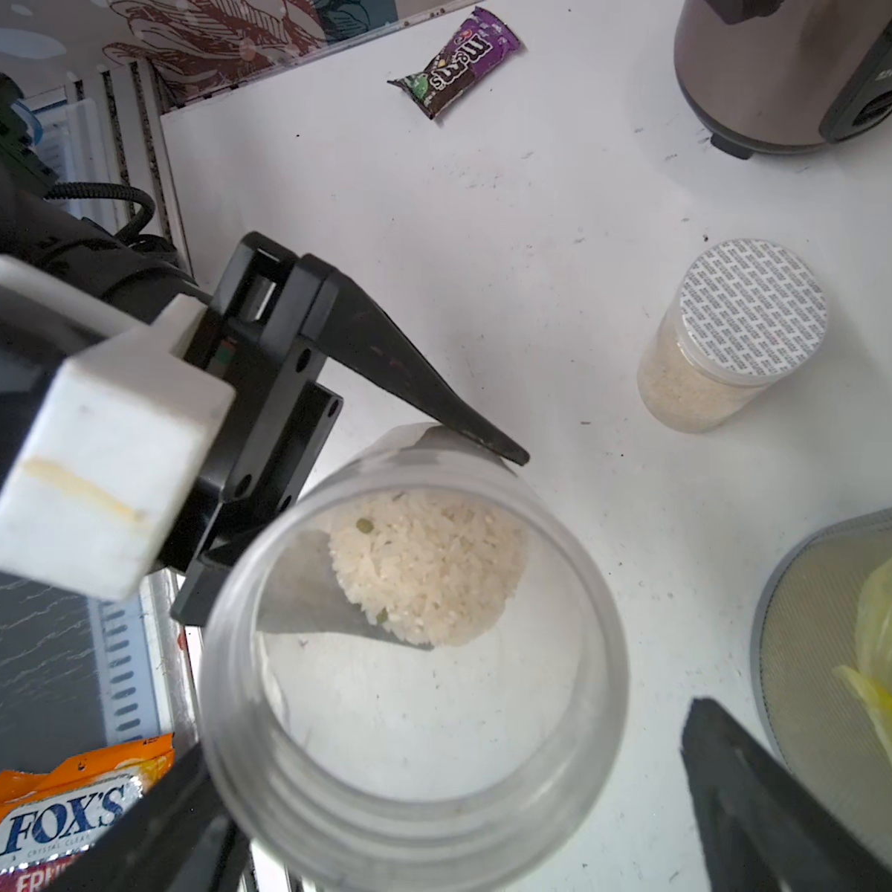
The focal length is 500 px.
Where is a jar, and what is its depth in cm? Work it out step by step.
Location: (747, 317)
Endpoints: (684, 278), (763, 388)
Span in pixels = √((763 - 684)² + (388 - 278)²) = 135 px
Physical span ≈ 7.6 cm
Distance = focal length · physical span / span in pixels = 500 · 7.6 / 135 = 28.1 cm
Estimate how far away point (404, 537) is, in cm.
15.1
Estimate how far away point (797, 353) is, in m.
0.285
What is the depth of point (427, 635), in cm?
15.1
